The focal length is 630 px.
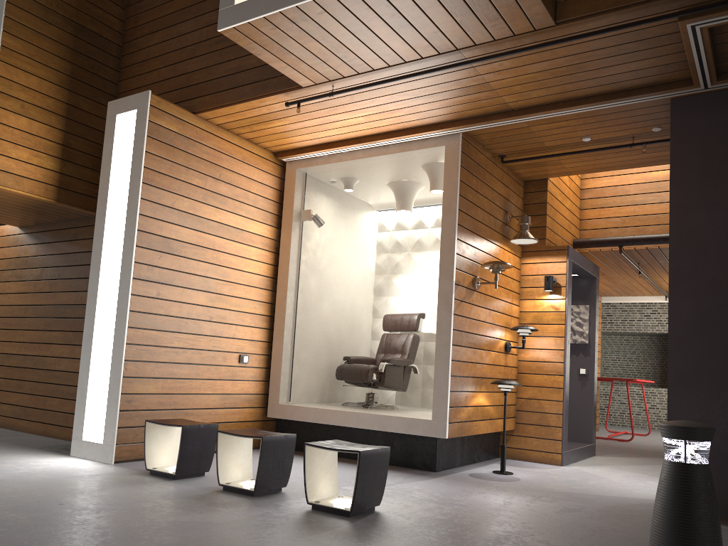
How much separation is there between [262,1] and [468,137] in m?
2.40

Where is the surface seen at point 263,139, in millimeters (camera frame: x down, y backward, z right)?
(-1631, -6234, -996)

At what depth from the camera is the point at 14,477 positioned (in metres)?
4.23

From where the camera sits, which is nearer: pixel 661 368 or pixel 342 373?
pixel 342 373

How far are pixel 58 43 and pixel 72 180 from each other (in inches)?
49.7

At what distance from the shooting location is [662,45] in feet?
13.4

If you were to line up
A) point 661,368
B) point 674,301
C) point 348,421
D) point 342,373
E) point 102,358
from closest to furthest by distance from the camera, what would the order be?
point 674,301
point 102,358
point 348,421
point 342,373
point 661,368

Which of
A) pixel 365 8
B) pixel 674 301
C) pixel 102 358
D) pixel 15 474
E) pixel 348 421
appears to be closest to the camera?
pixel 365 8

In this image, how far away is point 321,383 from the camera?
6977 mm

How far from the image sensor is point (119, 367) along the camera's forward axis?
5054mm

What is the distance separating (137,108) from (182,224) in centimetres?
103

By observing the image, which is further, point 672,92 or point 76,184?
point 76,184

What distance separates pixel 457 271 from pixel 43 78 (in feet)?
13.6

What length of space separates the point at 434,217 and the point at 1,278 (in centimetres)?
505

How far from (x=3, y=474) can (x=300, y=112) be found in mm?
3628

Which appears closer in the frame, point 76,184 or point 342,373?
point 76,184

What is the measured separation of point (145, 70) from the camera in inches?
243

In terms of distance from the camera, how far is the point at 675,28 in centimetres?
388

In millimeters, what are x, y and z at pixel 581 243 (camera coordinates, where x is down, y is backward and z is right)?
(-747, -7708, 2659)

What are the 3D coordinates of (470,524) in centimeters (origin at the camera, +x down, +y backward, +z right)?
(129, -369, 62)

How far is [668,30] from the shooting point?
3899mm

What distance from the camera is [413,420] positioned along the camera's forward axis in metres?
5.53

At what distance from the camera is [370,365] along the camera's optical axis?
656 centimetres
